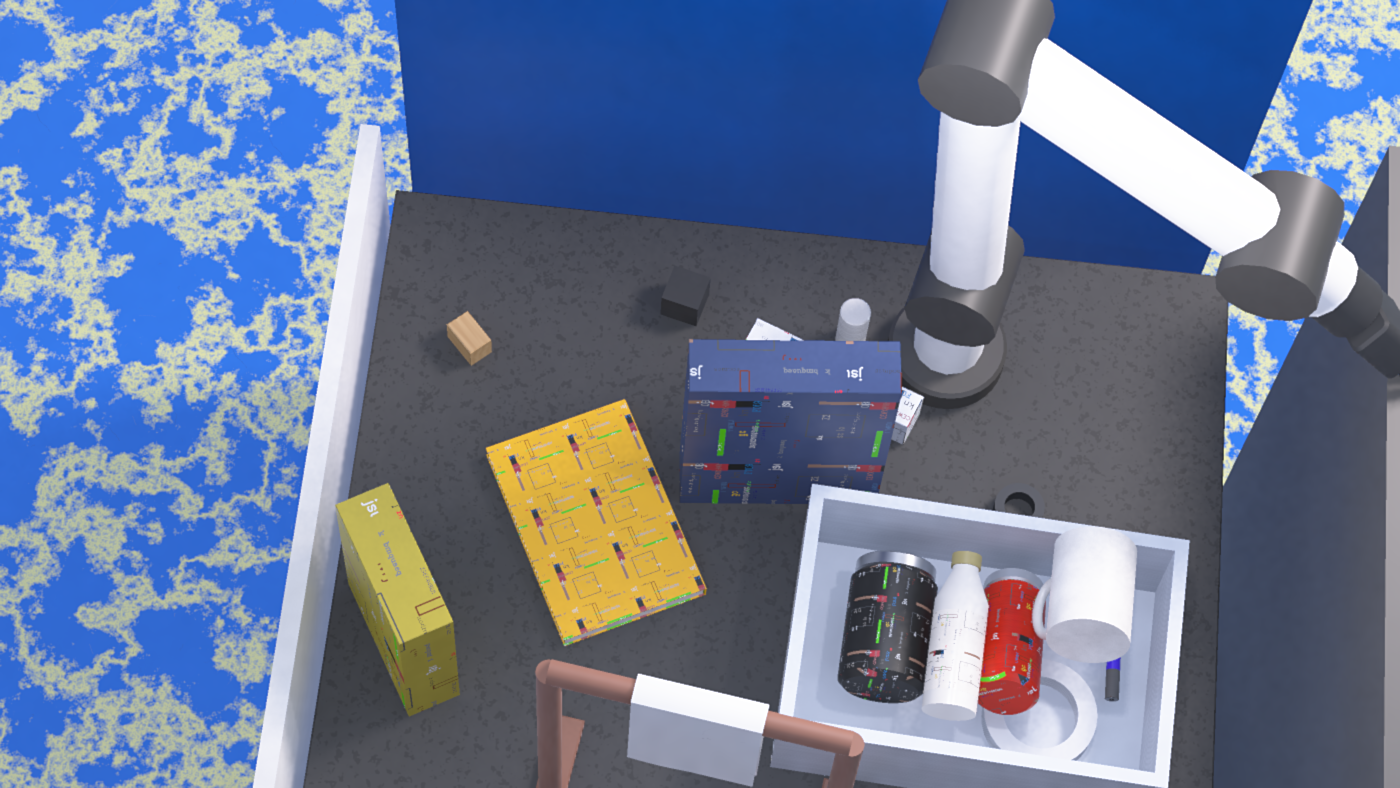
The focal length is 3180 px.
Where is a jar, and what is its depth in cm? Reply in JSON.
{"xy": [888, 627], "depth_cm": 315.3}
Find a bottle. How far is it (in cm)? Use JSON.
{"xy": [956, 642], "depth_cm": 310.9}
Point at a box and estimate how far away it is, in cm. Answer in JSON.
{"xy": [786, 418], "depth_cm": 310.3}
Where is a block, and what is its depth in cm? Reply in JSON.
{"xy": [685, 295], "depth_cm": 335.2}
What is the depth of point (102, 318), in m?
4.24
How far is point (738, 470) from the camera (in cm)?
322.0
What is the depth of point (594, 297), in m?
3.39
